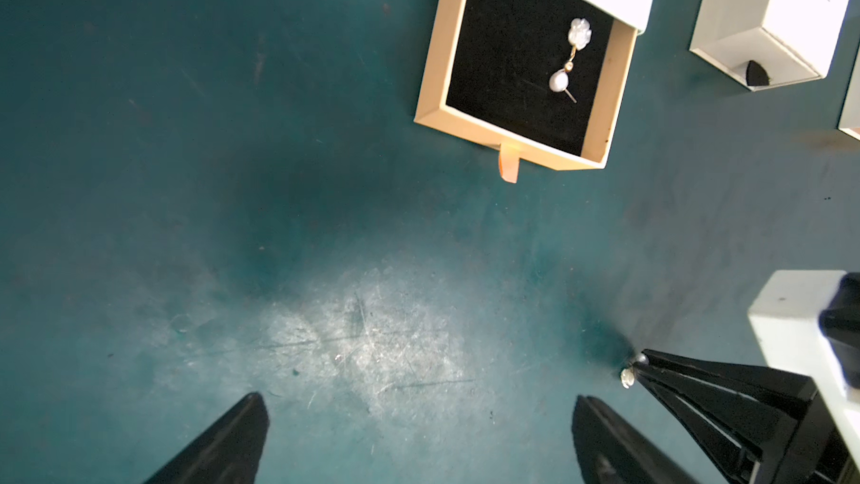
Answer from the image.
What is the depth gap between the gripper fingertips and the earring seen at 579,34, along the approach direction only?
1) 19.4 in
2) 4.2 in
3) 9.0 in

2) 4.2 in

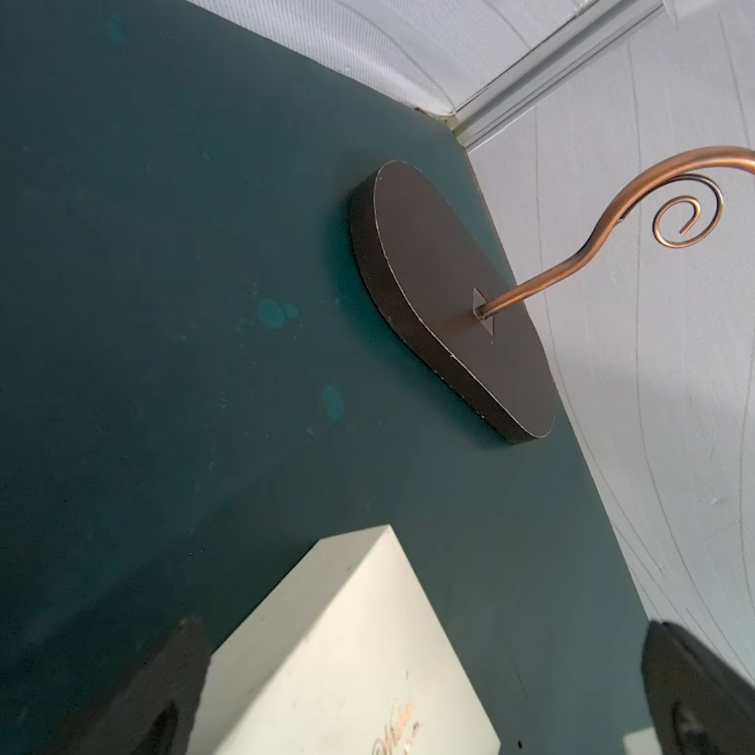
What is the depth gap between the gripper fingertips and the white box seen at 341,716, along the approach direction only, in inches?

0.2 in

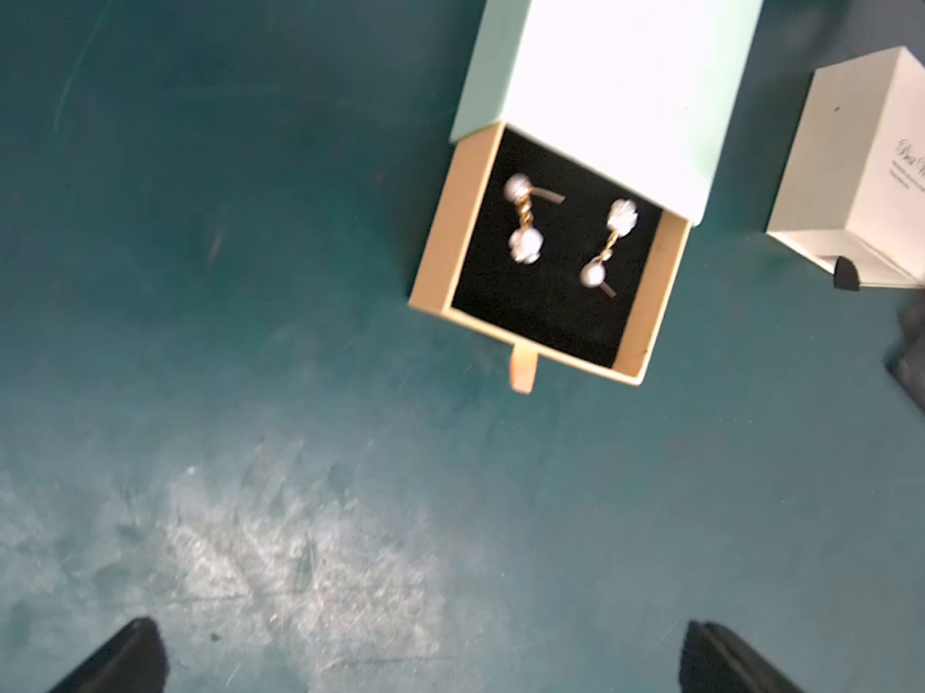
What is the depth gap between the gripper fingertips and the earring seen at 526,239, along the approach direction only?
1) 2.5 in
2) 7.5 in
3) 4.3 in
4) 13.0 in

3) 4.3 in

